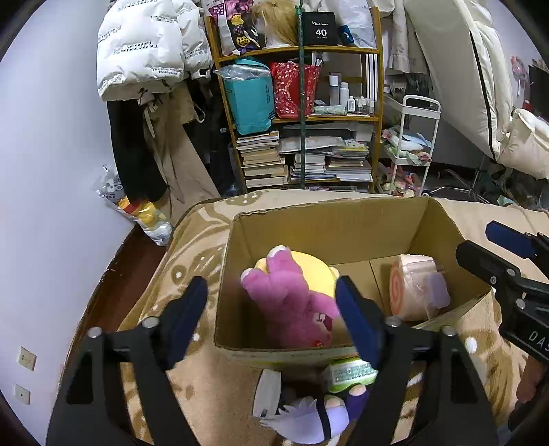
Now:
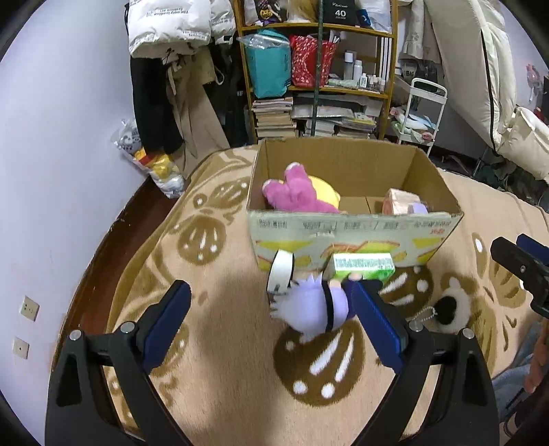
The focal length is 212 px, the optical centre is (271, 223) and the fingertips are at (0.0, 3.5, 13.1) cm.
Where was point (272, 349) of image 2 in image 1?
out of view
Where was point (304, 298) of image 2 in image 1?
[295, 422]
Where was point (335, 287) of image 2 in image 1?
[332, 406]
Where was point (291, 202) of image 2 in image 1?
[275, 307]
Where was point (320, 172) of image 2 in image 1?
[312, 243]
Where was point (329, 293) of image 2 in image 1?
[325, 415]
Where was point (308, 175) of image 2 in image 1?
[297, 258]
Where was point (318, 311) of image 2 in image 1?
[313, 431]
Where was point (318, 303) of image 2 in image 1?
[313, 425]
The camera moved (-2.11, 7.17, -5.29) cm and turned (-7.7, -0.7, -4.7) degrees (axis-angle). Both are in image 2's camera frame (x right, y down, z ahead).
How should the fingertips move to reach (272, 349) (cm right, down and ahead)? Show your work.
Match in image 1: out of view, so can't triangulate
Depth by eye ≈ 20.9 cm
Right of the camera ≈ 0.1 cm
Down from the camera ≈ 14.2 cm
Offset = (right, down, depth) - fingertips = (0.1, 14.2, 20.9) - (0.0, 3.5, 13.1) = (0.1, 10.7, 7.8) cm
Would the fingertips close on that exact spot? no
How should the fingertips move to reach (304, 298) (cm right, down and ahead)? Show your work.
Match in image 1: (295, 422)
Lens distortion: too large to triangulate
Depth by eye ≈ 18.0 cm
Right of the camera ≈ 2.9 cm
Down from the camera ≈ 6.7 cm
Offset = (right, down, depth) - fingertips = (2.9, 6.7, 18.0) - (0.0, 3.5, 13.1) = (2.9, 3.2, 4.9) cm
Would the fingertips close on that exact spot? no
